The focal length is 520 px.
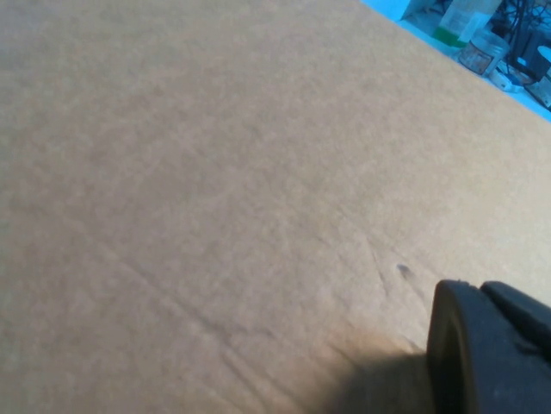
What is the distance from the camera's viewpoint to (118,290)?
0.434 feet

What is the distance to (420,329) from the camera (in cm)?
15.8

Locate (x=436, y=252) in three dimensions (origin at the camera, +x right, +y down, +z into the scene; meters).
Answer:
(0.059, 0.014, 0.186)

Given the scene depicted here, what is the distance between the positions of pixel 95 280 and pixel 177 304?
2.1 cm

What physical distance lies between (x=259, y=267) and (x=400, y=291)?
47 millimetres

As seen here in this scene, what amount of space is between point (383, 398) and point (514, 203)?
0.128 m

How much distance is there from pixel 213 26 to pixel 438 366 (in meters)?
0.186

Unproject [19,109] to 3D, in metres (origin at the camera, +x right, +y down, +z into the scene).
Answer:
(-0.077, -0.032, 0.162)

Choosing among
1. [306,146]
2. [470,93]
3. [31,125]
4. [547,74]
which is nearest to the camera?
[31,125]

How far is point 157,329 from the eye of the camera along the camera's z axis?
0.422 feet

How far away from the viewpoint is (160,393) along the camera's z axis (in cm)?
11.9

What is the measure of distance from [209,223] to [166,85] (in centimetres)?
6.8

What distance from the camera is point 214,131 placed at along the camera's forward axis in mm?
189

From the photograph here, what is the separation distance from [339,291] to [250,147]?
6.4cm

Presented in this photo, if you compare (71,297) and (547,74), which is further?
(547,74)

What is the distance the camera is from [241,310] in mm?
141

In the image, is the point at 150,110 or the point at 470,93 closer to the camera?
the point at 150,110

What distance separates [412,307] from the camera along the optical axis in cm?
16.3

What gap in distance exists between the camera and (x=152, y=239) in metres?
0.147

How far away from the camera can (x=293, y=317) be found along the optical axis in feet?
0.476

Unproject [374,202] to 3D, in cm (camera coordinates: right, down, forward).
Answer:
(3.9, -0.4, 19.3)

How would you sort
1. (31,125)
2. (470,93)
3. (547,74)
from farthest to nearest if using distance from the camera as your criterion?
(547,74), (470,93), (31,125)

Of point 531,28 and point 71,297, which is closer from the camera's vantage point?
point 71,297
